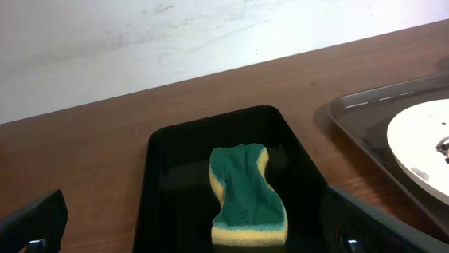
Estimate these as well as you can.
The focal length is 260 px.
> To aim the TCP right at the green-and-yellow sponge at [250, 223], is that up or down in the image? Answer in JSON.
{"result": "down"}
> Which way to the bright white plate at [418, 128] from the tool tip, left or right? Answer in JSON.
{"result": "right"}
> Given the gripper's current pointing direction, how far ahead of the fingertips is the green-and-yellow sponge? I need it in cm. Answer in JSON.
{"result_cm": 9.1}
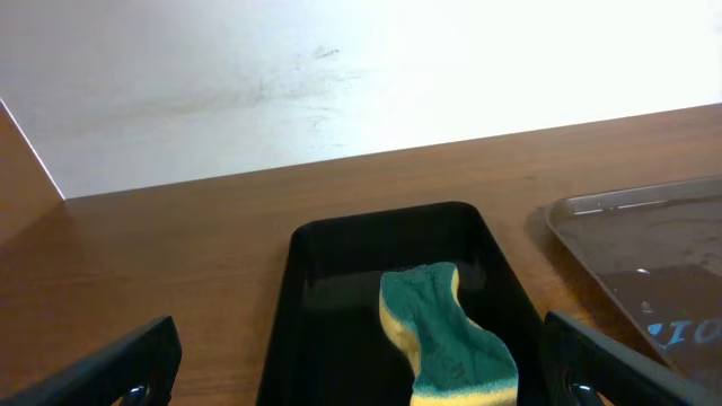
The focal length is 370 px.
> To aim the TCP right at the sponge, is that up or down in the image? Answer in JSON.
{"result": "down"}
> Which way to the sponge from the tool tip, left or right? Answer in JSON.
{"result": "right"}
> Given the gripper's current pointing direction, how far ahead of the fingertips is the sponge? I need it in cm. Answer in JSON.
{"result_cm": 9.5}
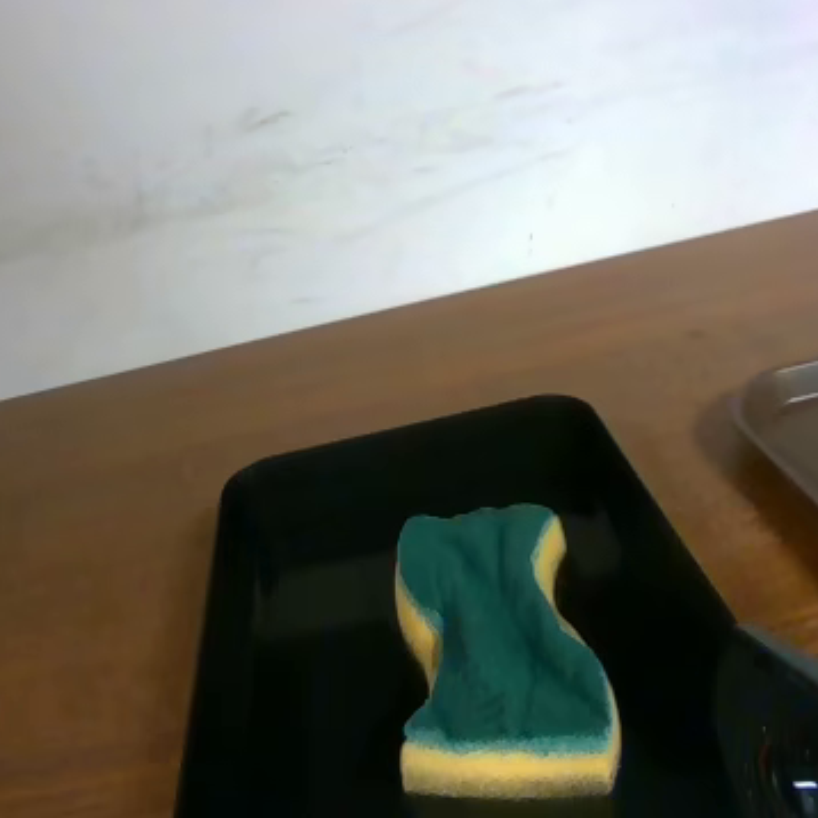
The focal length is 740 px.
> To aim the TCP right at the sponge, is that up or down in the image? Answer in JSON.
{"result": "down"}
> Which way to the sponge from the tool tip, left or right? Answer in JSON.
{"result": "right"}
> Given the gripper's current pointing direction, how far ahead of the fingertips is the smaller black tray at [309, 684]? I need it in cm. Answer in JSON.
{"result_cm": 15.7}
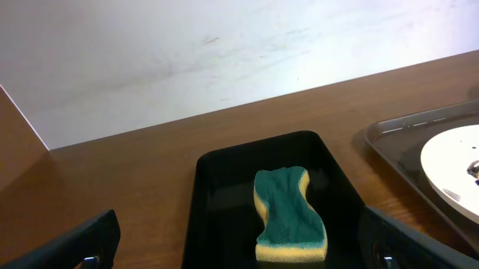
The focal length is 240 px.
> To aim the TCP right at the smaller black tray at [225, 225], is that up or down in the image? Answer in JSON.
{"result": "down"}
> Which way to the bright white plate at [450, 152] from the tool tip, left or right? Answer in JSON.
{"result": "right"}
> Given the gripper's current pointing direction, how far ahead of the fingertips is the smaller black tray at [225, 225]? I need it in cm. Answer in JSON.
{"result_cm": 15.6}
